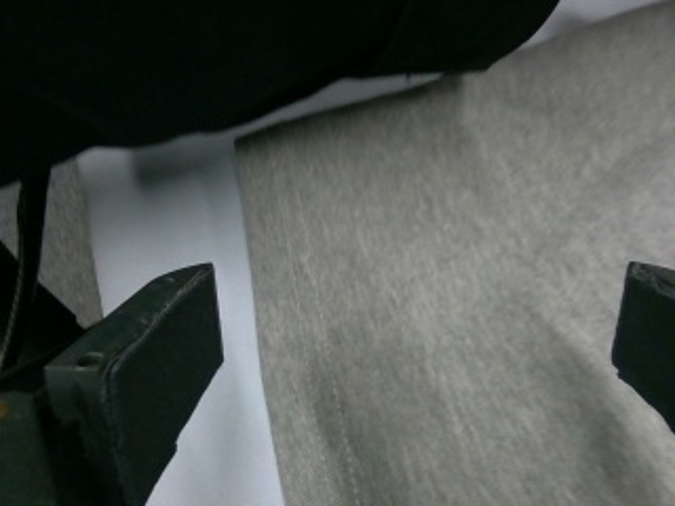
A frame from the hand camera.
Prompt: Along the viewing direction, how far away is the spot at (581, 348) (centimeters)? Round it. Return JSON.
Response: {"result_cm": 12}

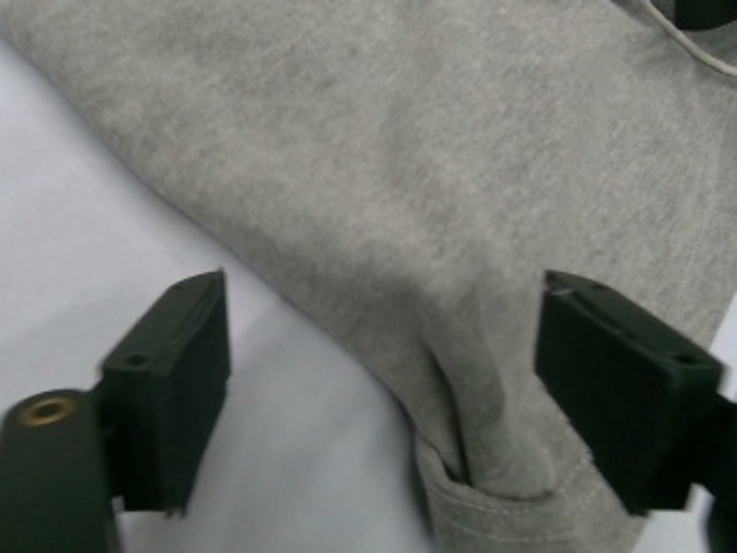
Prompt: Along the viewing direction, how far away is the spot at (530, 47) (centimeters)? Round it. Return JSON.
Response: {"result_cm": 18}

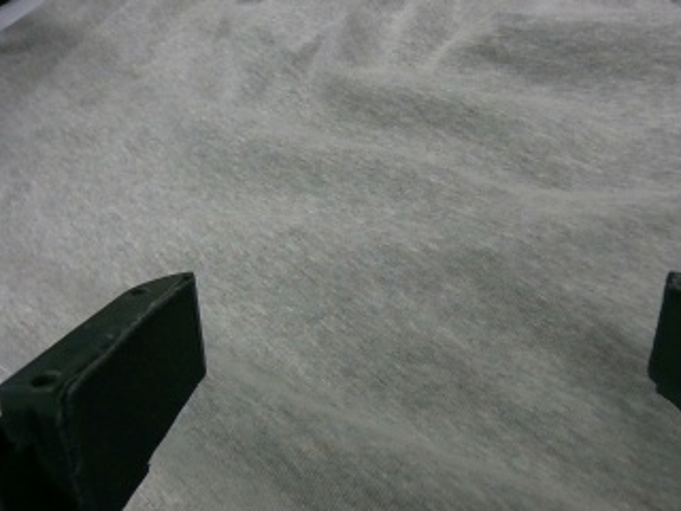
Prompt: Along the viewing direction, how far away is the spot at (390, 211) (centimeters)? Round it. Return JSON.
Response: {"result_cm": 16}

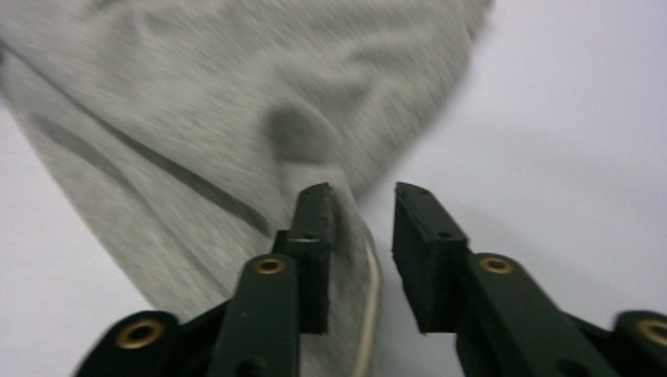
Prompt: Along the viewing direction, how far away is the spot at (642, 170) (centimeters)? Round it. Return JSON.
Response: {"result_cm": 14}

